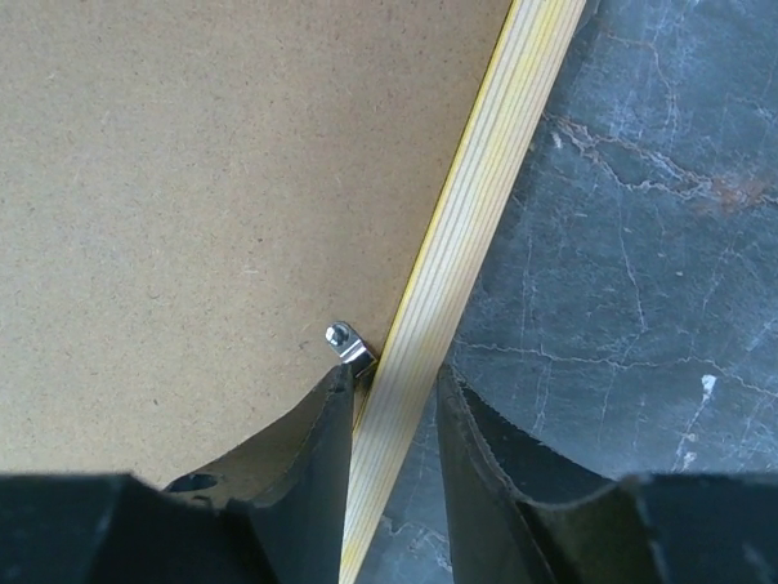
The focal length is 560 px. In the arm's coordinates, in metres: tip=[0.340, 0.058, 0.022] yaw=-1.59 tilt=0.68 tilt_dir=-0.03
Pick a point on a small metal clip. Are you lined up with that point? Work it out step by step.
Small metal clip: pixel (343, 338)
Going straight down, the gripper lands at: (394, 374)
Gap right in the image: about -0.015 m
Gap up in the image: about 0.007 m
Image right, in the arm's axes = (cos(yaw), sin(yaw)) = (cos(-1.59), sin(-1.59)) = (-0.019, -1.000)
Image up, in the arm's axes = (-sin(yaw), cos(yaw)) = (1.000, -0.019)
Move = gap right * image right + gap up * image up = -0.015 * (-0.019, -1.000) + 0.007 * (1.000, -0.019) = (0.007, 0.015) m
Goal = tip + move = (0.340, 0.058) + (0.007, 0.015) = (0.347, 0.073) m
Distance to move = sqrt(0.007^2 + 0.015^2) = 0.017 m
Lined up (within 0.02 m)? 0.017 < 0.02, so yes
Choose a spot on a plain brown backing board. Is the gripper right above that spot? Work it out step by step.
Plain brown backing board: pixel (153, 168)
Going straight down, the gripper lands at: (394, 374)
Gap right in the image: about -0.065 m
Gap up in the image: about 0.055 m
Image right, in the arm's axes = (cos(yaw), sin(yaw)) = (cos(-1.59), sin(-1.59)) = (-0.019, -1.000)
Image up, in the arm's axes = (-sin(yaw), cos(yaw)) = (1.000, -0.019)
Move = gap right * image right + gap up * image up = -0.065 * (-0.019, -1.000) + 0.055 * (1.000, -0.019) = (0.056, 0.064) m
Goal = tip + move = (0.340, 0.058) + (0.056, 0.064) = (0.396, 0.122) m
Distance to move = sqrt(0.056^2 + 0.064^2) = 0.085 m
Lined up (within 0.02 m)? 0.085 >= 0.02, so no
